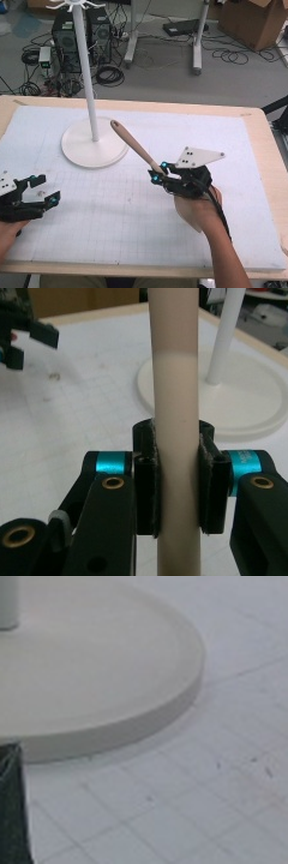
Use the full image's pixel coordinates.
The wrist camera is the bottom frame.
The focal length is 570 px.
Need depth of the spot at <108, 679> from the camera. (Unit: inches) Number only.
10.3
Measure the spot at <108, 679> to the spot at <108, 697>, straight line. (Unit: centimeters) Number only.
1.7
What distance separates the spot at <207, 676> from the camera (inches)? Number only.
11.9
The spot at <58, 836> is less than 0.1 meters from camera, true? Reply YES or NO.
NO
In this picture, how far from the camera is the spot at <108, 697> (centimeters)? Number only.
24.8
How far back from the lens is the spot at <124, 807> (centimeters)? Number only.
20.4
